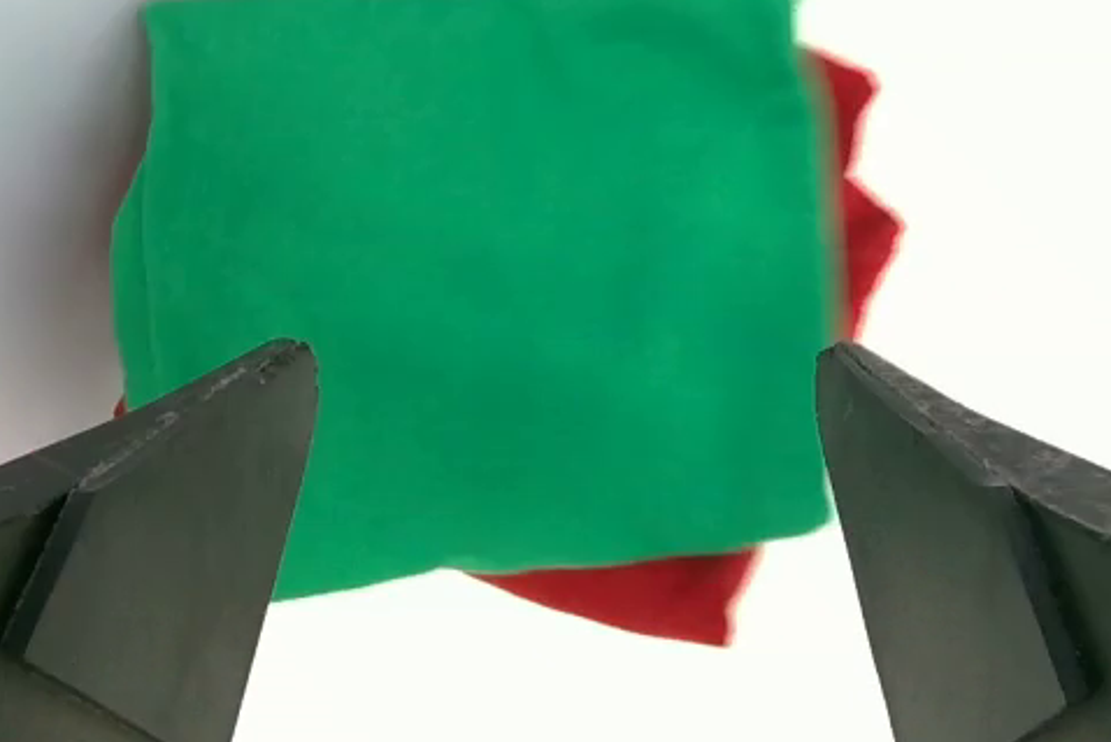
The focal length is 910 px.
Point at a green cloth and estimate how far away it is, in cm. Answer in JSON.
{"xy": [528, 196], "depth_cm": 29.3}
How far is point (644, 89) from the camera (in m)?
0.294
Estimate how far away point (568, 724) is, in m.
0.334
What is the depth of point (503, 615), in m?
0.339
